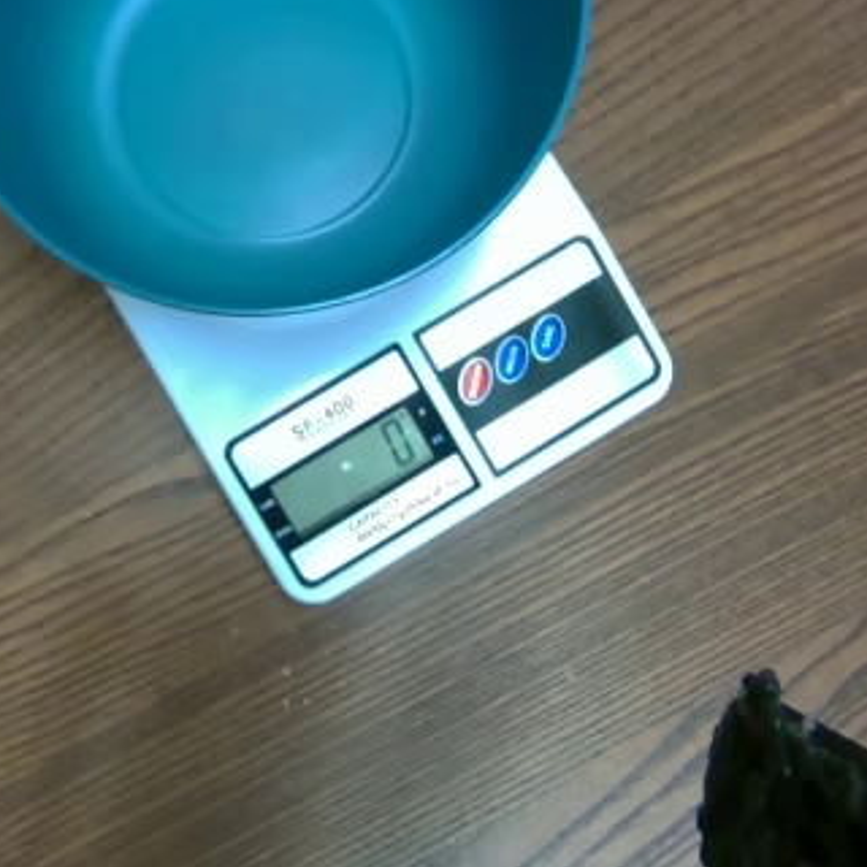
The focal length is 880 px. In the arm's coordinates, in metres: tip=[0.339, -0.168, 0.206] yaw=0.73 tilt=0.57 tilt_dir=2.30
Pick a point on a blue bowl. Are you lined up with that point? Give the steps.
Blue bowl: pixel (258, 109)
Spot straight below the gripper: (304, 596)
Offset right in the image ≈ -0.016 m
Offset up in the image ≈ 0.155 m
Image right, in the arm's axes = (cos(yaw), sin(yaw)) = (cos(0.73), sin(0.73)) = (0.745, 0.667)
Image up, in the arm's axes = (-sin(yaw), cos(yaw)) = (-0.667, 0.745)
Move = offset right × image right + offset up × image up = -0.016 × (0.745, 0.667) + 0.155 × (-0.667, 0.745) = (-0.115, 0.105) m
Target = tip + move = (0.339, -0.168) + (-0.115, 0.105) = (0.224, -0.063) m
Distance to move = √((-0.115)² + 0.105²) = 0.156 m
Lined up (within 0.02 m)? 0.156 ≥ 0.02, so no
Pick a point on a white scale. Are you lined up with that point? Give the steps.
White scale: pixel (386, 407)
Spot straight below the gripper: (304, 596)
Offset right in the image ≈ 0.026 m
Offset up in the image ≈ 0.062 m
Image right, in the arm's axes = (cos(yaw), sin(yaw)) = (cos(0.73), sin(0.73)) = (0.745, 0.667)
Image up, in the arm's axes = (-sin(yaw), cos(yaw)) = (-0.667, 0.745)
Move = offset right × image right + offset up × image up = 0.026 × (0.745, 0.667) + 0.062 × (-0.667, 0.745) = (-0.022, 0.064) m
Target = tip + move = (0.339, -0.168) + (-0.022, 0.064) = (0.317, -0.104) m
Distance to move = √((-0.022)² + 0.064²) = 0.068 m
Lined up (within 0.02 m)? 0.068 ≥ 0.02, so no
